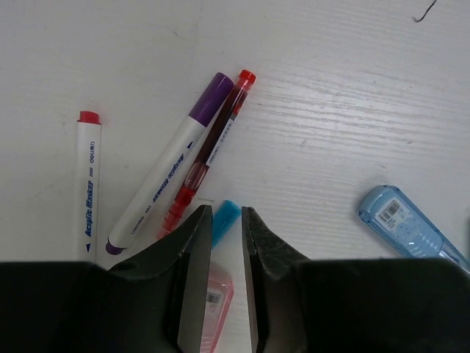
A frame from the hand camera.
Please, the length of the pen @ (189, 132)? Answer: 12.5 centimeters
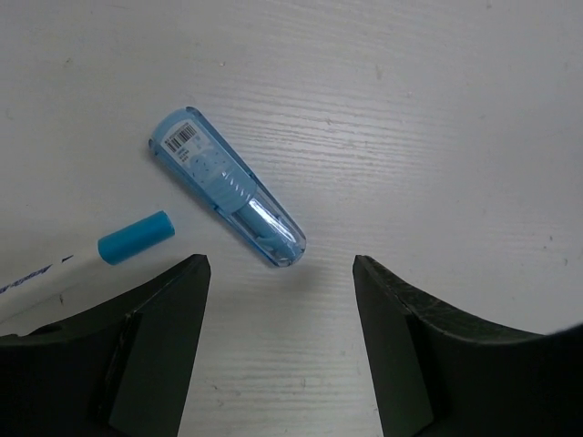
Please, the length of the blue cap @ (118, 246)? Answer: 3.1 centimeters
